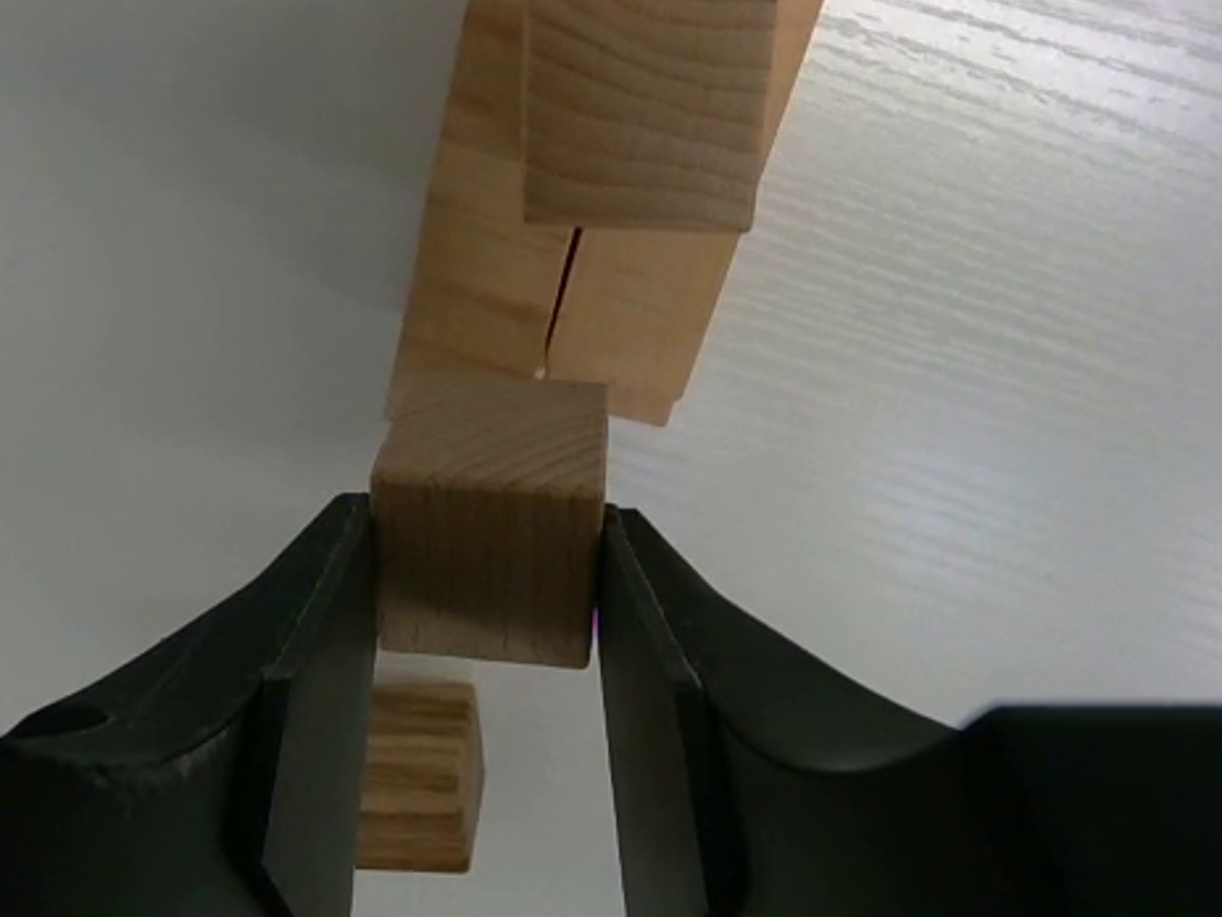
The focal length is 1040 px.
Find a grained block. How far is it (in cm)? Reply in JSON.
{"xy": [643, 67], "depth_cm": 12.6}
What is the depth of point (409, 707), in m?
0.24
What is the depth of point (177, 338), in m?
0.21
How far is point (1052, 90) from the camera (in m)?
0.18
